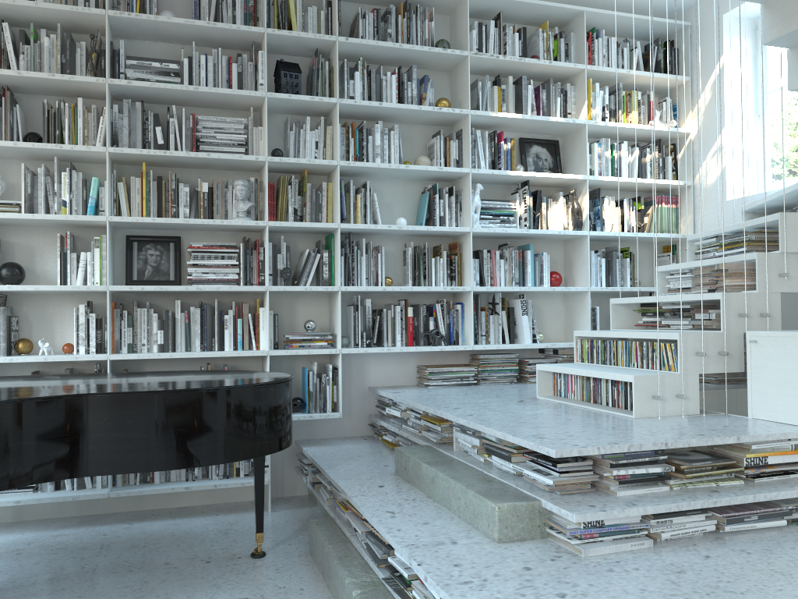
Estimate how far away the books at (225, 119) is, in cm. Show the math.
Endpoints: (197, 118), (246, 120)
Real size ≈ 28.9 cm
Apparent size = √((246 − 197)² + (120 − 118)²) = 49 px
Focal length ≈ 690 px
Depth = focal length × real size / apparent size = 690 × 28.9 / 49 = 407.0 cm
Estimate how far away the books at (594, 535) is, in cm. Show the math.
Endpoints: (546, 531), (647, 533)
Real size ≈ 33.1 cm
Apparent size = √((647 − 546)² + (533 − 531)²) = 101 px
Depth = focal length × real size / apparent size = 690 × 33.1 / 101 = 226.1 cm
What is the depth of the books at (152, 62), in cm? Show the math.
Endpoints: (125, 61), (179, 63)
Real size ≈ 30.8 cm
Apparent size = √((179 − 125)² + (63 − 61)²) = 54 px
Depth = focal length × real size / apparent size = 690 × 30.8 / 54 = 393.6 cm
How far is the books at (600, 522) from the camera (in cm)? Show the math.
Endpoints: (549, 518), (640, 520)
Real size ≈ 29.8 cm
Apparent size = √((640 − 549)² + (520 − 518)²) = 91 px
Depth = focal length × real size / apparent size = 690 × 29.8 / 91 = 226.0 cm
